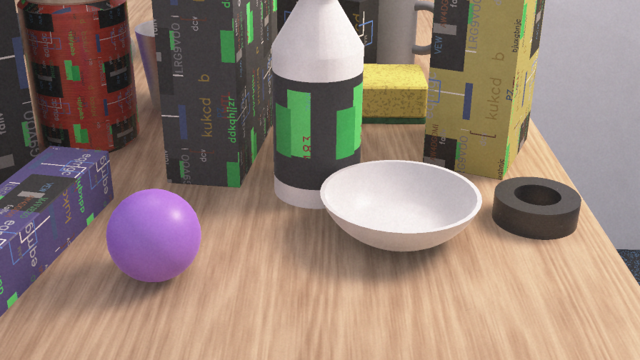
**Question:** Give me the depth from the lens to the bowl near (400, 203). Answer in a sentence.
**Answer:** It's about 55 cm away.

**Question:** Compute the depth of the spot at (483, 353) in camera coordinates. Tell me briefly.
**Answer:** Looks like 41 cm.

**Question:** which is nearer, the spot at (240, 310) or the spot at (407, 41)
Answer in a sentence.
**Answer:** The spot at (240, 310) is closer.

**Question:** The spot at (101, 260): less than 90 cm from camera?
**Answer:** Yes.

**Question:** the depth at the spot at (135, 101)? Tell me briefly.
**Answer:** About 65 cm from the camera.

